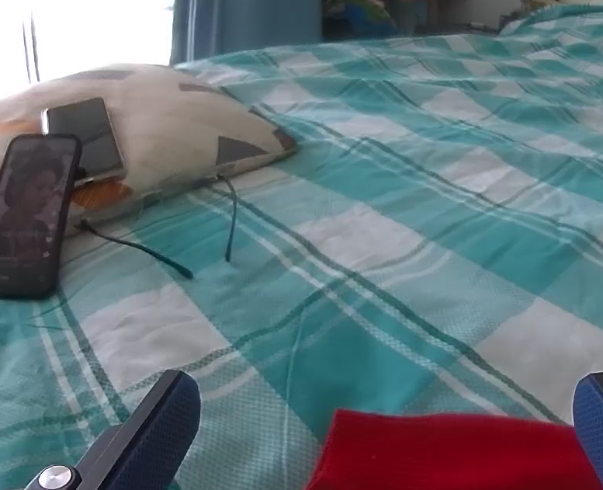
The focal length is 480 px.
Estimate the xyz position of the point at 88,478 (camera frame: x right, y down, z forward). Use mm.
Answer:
(-40, 41, 73)

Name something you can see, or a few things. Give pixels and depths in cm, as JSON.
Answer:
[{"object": "teal checked bedspread", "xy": [468, 206], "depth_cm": 39.6}, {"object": "patterned pillow", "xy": [157, 113], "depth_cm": 49.3}]

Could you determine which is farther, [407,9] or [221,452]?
[407,9]

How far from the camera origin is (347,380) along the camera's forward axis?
0.252 meters

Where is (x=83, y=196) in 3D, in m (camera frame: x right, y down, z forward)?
(-0.197, -0.042, 0.398)

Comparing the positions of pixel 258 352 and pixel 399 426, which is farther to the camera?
pixel 258 352

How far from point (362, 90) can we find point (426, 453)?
576 millimetres

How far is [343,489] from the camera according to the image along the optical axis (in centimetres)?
19.0

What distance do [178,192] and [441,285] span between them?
265 mm

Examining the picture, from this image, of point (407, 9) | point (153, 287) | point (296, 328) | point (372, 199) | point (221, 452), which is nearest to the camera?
point (221, 452)

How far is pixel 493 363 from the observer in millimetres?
247

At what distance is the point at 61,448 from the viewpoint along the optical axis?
0.642ft

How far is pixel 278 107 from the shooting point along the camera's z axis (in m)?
0.648

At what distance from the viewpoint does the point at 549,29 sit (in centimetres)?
127.2

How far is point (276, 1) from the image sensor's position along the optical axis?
159.2 cm

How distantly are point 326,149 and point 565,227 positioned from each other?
267 millimetres

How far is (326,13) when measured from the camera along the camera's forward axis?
1753 millimetres

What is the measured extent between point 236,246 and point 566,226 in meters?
0.268
